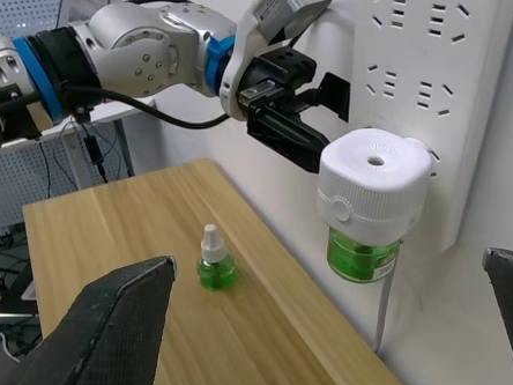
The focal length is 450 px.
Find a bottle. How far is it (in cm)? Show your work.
Pixel: (217, 271)
Opposite edges: (198, 260), (228, 254)
Size in pixels = √((228 - 198)² + (260 - 254)²) = 31 px
True size ≈ 3.5 cm
Distance = focal length × true size / size in pixels = 450 × 3.5 / 31 = 50.8 cm
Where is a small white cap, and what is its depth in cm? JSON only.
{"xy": [213, 245], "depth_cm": 49.2}
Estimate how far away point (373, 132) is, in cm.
25.7
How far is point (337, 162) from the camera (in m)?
0.232
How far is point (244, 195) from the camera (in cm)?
67.2
